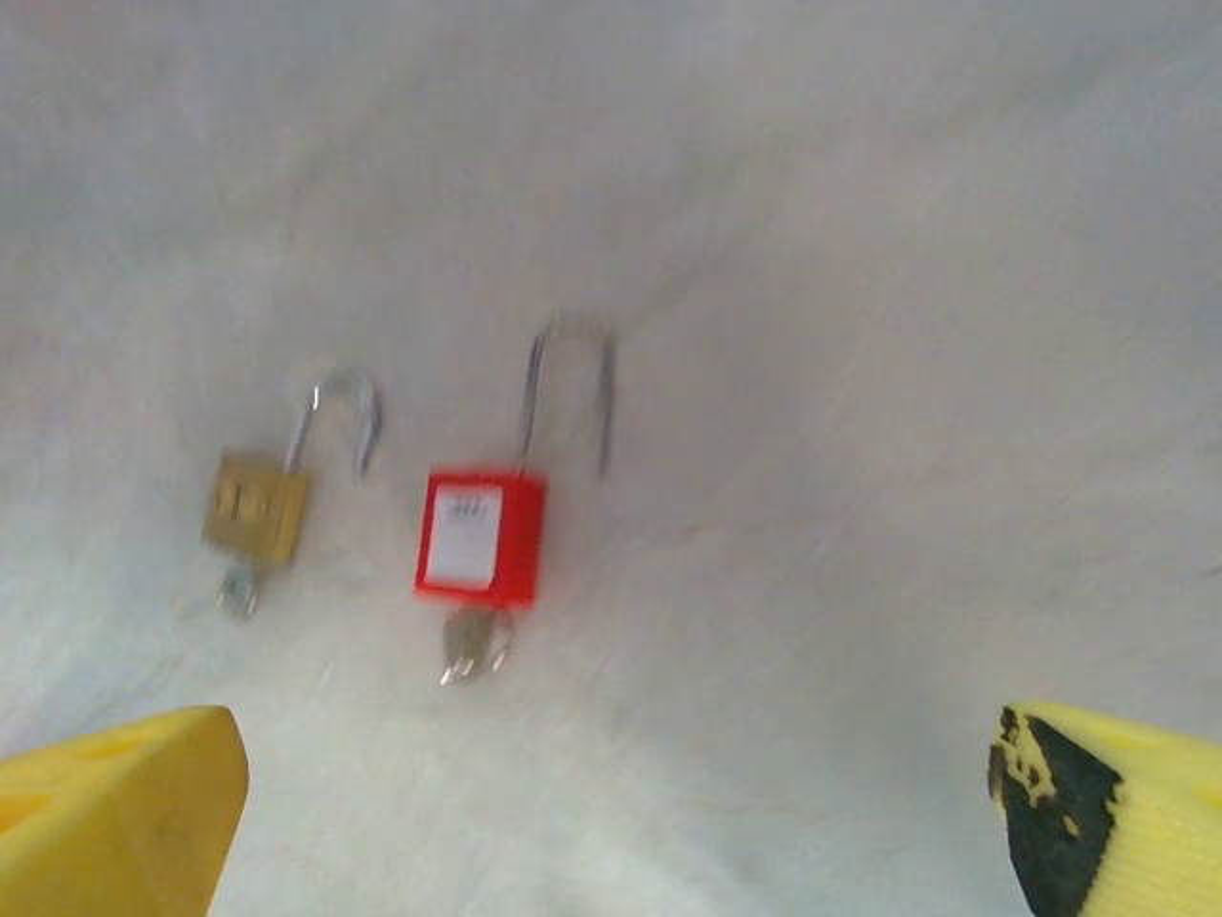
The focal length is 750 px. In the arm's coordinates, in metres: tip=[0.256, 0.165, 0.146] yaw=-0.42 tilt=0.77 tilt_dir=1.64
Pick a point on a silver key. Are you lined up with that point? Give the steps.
Silver key: at (470, 646)
Going straight down, the gripper lands at: (811, 668)
Offset right in the image ≈ -0.119 m
Offset up in the image ≈ 0.005 m
Image right, in the arm's axes = (cos(yaw), sin(yaw)) = (cos(-0.42), sin(-0.42)) = (0.913, -0.408)
Image up, in the arm's axes = (-sin(yaw), cos(yaw)) = (0.408, 0.913)
Move = offset right * image right + offset up * image up = -0.119 * (0.913, -0.408) + 0.005 * (0.408, 0.913) = (-0.107, 0.053) m
Goal = tip + move = (0.256, 0.165) + (-0.107, 0.053) = (0.149, 0.218) m
Length of the move = sqrt((-0.107)^2 + 0.053^2) = 0.119 m
Lined up (within 0.02 m)? 0.119 >= 0.02, so no
